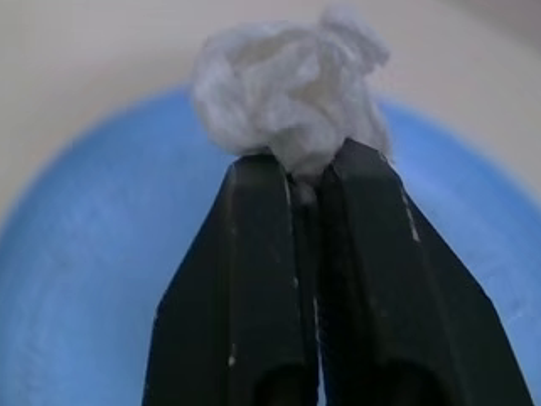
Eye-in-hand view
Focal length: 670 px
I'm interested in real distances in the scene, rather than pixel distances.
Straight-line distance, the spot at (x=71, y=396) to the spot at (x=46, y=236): 48 mm.
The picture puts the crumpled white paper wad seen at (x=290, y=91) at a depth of 90 mm.
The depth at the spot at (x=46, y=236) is 205 mm.
